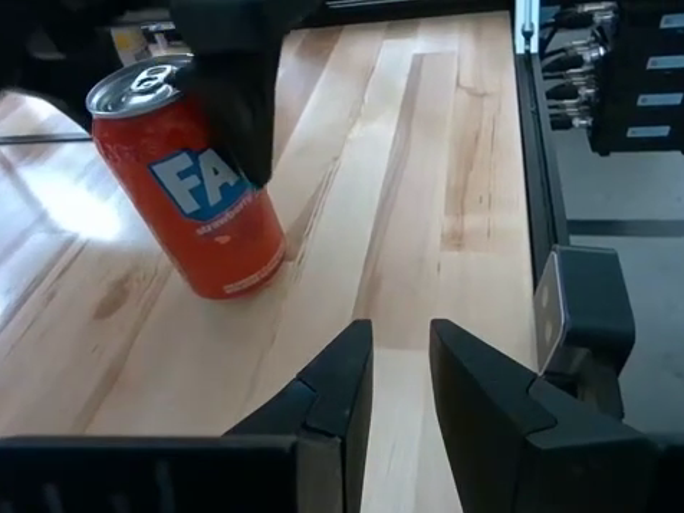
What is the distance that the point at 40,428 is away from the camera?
24.3 centimetres

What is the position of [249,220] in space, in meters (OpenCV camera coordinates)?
(-0.048, -0.019, 0.248)

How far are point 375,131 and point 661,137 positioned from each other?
1.303 feet

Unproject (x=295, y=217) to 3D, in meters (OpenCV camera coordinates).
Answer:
(-0.031, -0.027, 0.321)

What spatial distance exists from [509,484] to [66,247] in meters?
0.361

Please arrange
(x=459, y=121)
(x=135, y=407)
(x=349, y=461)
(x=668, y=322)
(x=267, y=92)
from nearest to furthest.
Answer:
(x=349, y=461)
(x=267, y=92)
(x=135, y=407)
(x=459, y=121)
(x=668, y=322)

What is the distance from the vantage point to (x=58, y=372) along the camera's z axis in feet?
0.873

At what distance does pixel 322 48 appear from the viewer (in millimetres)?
509

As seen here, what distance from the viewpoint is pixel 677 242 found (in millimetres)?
1311

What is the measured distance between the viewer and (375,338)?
0.243 meters

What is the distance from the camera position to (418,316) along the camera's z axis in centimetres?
24.8

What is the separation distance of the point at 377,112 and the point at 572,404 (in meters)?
0.364

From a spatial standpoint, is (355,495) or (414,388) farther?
(414,388)

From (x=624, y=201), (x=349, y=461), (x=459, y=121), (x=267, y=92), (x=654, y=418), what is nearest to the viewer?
(x=349, y=461)

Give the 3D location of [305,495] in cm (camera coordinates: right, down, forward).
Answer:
(-0.3, 1.9, 3.7)

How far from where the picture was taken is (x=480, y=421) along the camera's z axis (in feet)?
0.235

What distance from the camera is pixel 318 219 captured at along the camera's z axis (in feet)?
1.041

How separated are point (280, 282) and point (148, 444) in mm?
248

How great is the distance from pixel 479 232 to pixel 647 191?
1508 millimetres

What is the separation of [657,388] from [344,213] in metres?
1.074

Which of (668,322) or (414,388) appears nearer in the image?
(414,388)

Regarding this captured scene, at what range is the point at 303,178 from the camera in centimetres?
35.2
